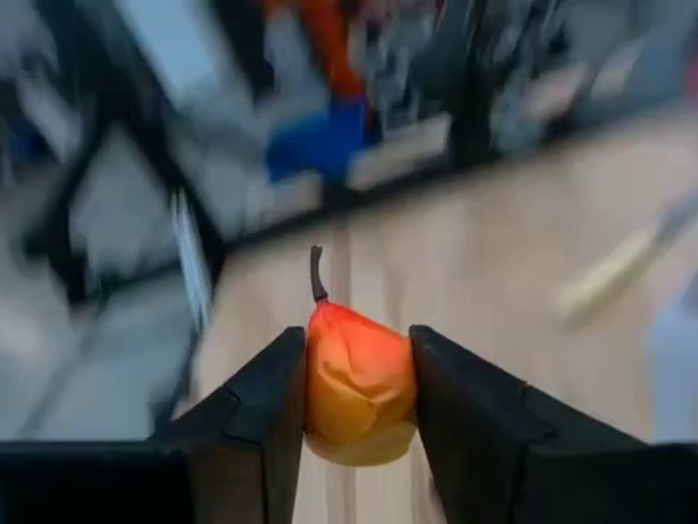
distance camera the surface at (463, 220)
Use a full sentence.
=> Along the camera's viewing axis, the surface at (463, 220) is 51.4 centimetres out.
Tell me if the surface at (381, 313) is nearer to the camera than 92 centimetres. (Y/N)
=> Y
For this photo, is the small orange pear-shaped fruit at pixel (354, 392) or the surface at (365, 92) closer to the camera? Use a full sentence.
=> For the small orange pear-shaped fruit at pixel (354, 392) versus the surface at (365, 92), closer to the camera is the small orange pear-shaped fruit at pixel (354, 392).
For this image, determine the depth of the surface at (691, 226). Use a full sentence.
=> From where the picture was taken, the surface at (691, 226) is about 39.0 centimetres away.
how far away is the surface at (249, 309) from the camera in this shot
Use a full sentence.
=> The surface at (249, 309) is at a depth of 53.2 centimetres.
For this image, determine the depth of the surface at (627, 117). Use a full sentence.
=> The range from the camera to the surface at (627, 117) is 54.3 centimetres.
